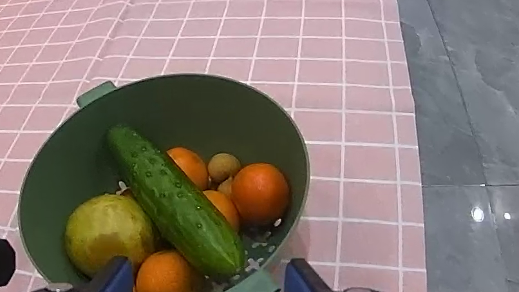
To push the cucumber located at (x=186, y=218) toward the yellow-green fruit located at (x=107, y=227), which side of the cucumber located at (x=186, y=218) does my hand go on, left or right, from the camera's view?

right

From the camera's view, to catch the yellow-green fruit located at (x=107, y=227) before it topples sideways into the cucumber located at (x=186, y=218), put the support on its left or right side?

right

